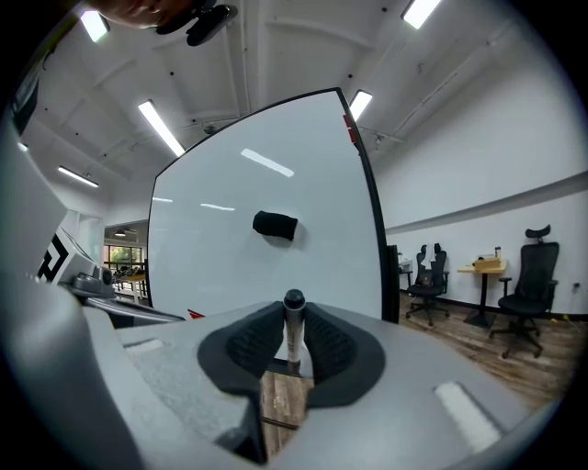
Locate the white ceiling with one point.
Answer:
(275, 55)

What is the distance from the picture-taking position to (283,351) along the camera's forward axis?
333mm

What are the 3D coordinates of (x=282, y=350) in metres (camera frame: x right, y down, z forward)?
(-0.037, 0.338, 0.333)

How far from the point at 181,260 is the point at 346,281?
2.115ft

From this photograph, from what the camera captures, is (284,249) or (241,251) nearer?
(284,249)

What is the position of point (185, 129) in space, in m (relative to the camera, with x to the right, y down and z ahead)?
(-1.816, -1.729, 1.595)

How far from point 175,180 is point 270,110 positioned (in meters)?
0.603

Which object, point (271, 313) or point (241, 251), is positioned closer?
point (271, 313)

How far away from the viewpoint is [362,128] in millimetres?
2059

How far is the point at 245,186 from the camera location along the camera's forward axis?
42.3 centimetres

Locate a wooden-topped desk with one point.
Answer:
(484, 269)

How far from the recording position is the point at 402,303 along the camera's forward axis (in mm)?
2088

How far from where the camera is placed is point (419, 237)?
220.3cm

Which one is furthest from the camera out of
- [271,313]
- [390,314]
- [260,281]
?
[260,281]

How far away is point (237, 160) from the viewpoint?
450 millimetres

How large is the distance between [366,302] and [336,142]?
17.31 inches

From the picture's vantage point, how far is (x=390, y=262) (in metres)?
0.279

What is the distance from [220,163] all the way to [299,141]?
1.077 feet

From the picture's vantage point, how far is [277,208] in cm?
37.9
